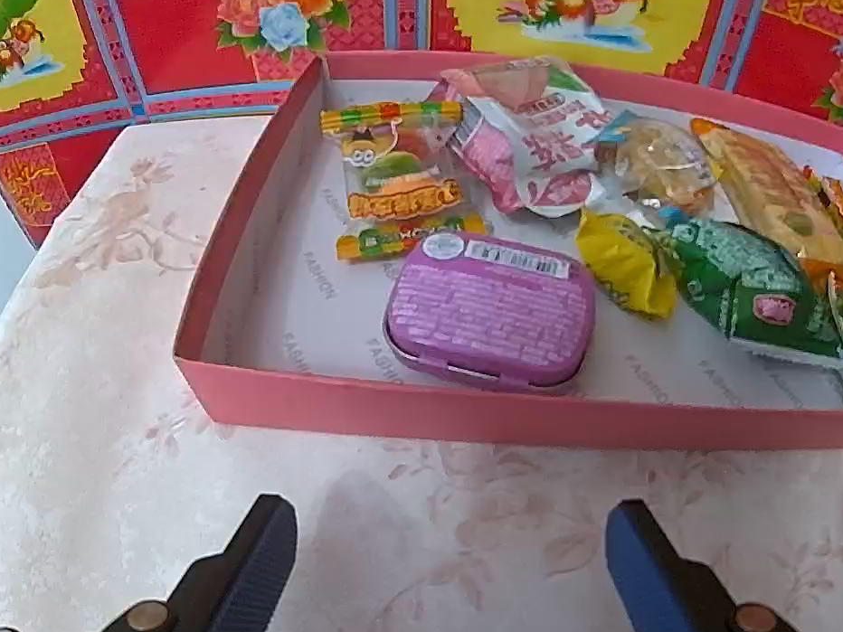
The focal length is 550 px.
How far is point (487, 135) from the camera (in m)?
0.170
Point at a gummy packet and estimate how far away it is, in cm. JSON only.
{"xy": [401, 183], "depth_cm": 17.4}
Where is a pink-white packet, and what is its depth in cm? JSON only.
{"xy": [530, 137], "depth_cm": 17.0}
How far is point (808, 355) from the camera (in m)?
0.144
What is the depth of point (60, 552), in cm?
12.1
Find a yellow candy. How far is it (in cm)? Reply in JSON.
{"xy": [622, 264], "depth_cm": 16.1}
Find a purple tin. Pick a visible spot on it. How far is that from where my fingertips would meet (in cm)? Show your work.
Where the fingertips would meet: pixel (447, 503), depth ≈ 13.1 cm
Purple tin: pixel (491, 316), depth ≈ 15.0 cm
Forward = object depth - fingertip depth = 15.0 - 13.1 = 1.9 cm
Right of the fingertips ≈ 1.2 cm
Down from the fingertips ≈ -4.7 cm
Distance = √(forward² + right² + down²) = √(1.9² + 1.2² + (-4.7)²) = 5.2 cm
